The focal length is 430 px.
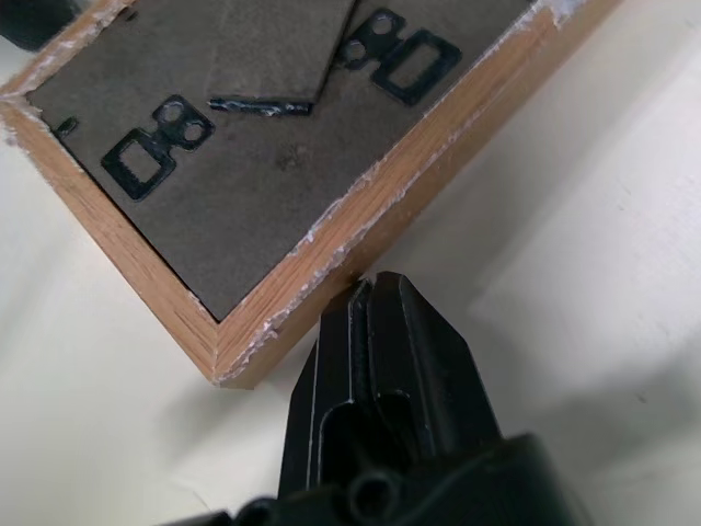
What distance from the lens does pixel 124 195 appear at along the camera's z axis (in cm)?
10.6

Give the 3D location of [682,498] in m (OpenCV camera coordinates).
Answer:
(0.068, 0.047, 0.086)

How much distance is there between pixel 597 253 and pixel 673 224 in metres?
0.02

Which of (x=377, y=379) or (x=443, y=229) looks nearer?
(x=377, y=379)

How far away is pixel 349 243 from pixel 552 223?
0.175ft

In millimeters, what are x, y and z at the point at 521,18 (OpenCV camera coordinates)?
(41, -56, 98)

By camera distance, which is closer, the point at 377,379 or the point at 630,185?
the point at 377,379

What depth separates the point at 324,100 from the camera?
105 millimetres

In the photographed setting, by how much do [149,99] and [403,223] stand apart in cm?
7.7

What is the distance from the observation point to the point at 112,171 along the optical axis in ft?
0.36

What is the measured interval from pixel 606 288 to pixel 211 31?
0.12 meters

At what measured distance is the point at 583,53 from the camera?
117mm

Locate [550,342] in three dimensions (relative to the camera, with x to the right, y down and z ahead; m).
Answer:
(0.047, 0.018, 0.098)

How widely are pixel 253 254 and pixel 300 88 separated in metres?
0.04

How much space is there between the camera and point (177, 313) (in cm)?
9.4

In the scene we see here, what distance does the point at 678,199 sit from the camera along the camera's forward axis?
104mm

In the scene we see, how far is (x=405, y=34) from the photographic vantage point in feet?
0.35

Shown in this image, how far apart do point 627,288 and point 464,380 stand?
2.35 inches

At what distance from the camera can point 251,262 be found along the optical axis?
0.308 feet

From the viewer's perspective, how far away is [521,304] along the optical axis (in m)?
0.10
